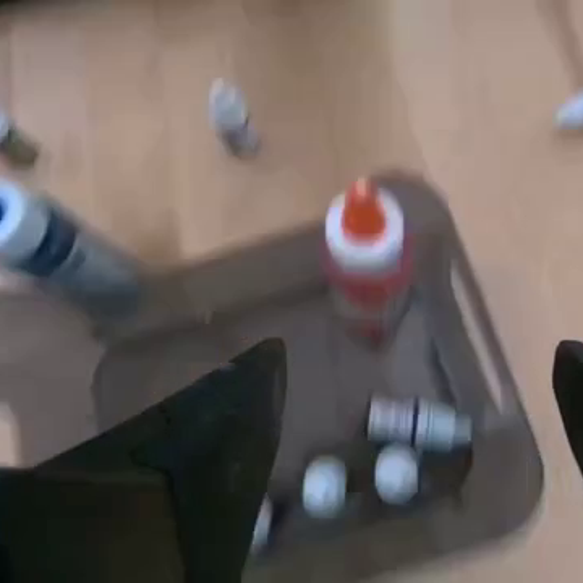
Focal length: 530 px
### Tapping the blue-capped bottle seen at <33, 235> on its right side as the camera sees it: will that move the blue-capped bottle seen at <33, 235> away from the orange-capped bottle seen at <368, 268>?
Yes.

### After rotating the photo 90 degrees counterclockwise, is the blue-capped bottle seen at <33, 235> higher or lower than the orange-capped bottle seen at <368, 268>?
Lower.

